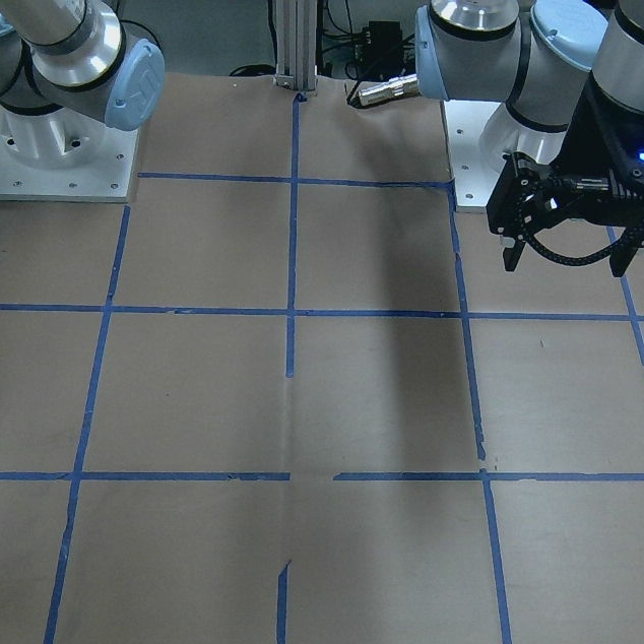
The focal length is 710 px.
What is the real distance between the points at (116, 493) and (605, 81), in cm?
66.6
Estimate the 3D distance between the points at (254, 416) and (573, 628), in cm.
44.3
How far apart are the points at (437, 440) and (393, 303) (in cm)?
21.4
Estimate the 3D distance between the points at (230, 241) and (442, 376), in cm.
36.8
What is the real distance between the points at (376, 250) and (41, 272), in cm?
47.2
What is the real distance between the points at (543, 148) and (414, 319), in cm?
33.7
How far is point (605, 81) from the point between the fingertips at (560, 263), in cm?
18.1
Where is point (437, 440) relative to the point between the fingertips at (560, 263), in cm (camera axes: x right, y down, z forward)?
-6.7, 17.8, 28.3
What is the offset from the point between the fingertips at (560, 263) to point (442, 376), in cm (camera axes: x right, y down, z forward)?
-5.4, 9.8, 33.4
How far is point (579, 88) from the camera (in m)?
0.967
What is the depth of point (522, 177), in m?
0.508
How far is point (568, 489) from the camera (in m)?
0.863
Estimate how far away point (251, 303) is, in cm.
97.2
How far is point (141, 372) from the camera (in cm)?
91.0
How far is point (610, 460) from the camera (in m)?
0.879
